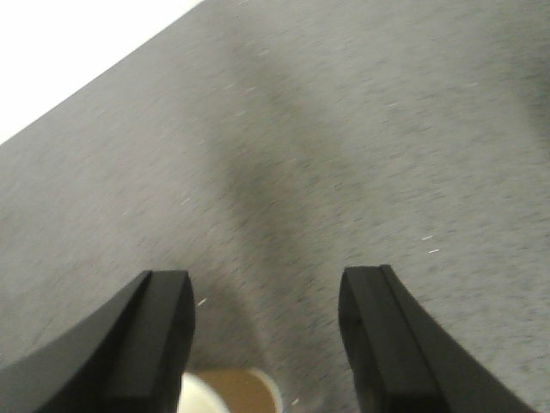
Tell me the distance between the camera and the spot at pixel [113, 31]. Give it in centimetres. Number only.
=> 47.8
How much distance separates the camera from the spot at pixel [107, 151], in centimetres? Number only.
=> 49.3
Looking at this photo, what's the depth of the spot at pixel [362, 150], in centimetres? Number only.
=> 38.9
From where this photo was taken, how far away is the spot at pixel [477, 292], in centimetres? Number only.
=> 32.8
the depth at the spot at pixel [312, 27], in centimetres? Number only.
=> 44.2
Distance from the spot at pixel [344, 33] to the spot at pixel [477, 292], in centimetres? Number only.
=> 26.7
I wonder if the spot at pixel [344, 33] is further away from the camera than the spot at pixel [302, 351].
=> yes
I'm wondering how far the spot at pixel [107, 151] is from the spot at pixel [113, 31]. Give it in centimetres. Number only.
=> 13.3
